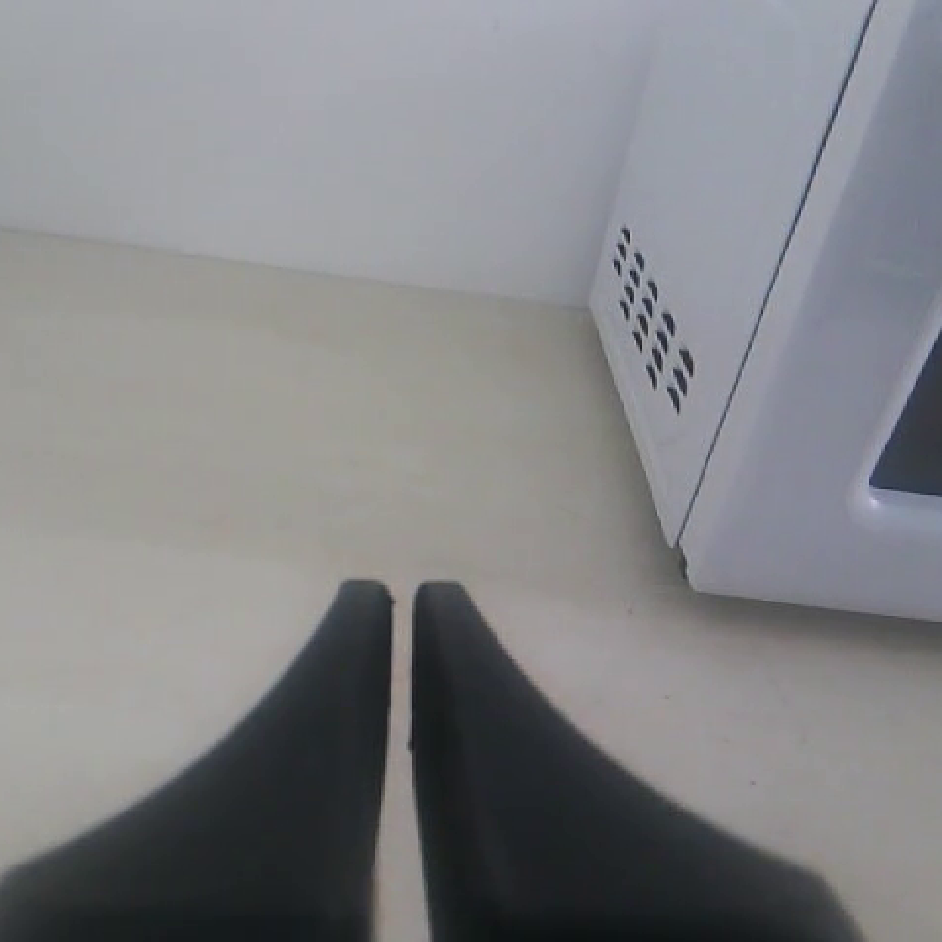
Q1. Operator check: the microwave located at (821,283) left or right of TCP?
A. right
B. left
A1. A.

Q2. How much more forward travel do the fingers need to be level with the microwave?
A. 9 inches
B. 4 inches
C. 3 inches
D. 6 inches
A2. A.

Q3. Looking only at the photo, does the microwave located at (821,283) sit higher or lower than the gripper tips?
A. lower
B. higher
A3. B.

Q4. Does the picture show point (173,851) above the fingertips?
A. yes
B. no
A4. B.

